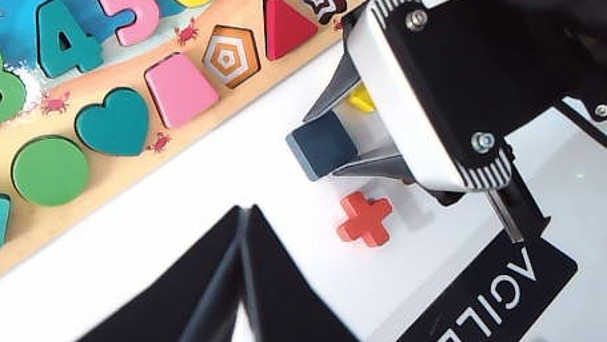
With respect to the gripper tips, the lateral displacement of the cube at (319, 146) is 2.3 cm right.
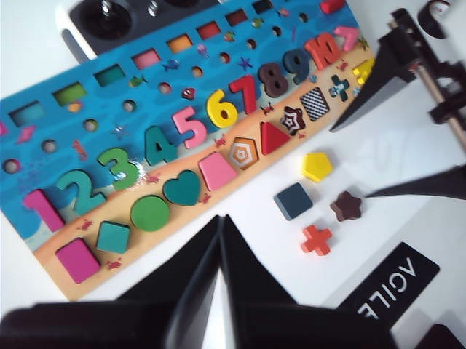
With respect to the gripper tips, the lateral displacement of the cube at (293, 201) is 5.6 cm right.
